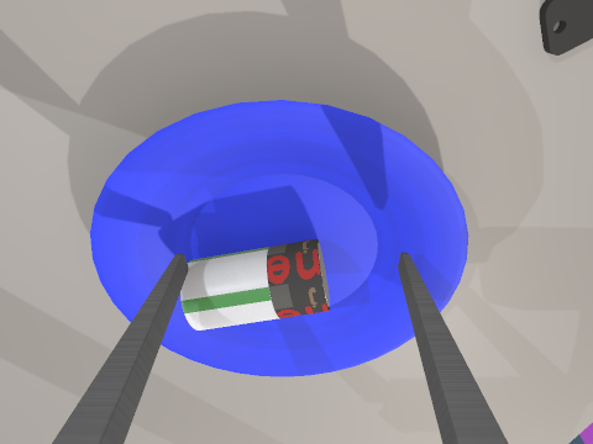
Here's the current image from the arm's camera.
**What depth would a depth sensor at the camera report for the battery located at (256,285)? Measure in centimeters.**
About 14 cm

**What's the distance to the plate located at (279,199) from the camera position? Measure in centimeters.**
About 15 cm

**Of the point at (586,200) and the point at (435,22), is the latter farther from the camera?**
No

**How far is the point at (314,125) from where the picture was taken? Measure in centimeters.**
About 11 cm

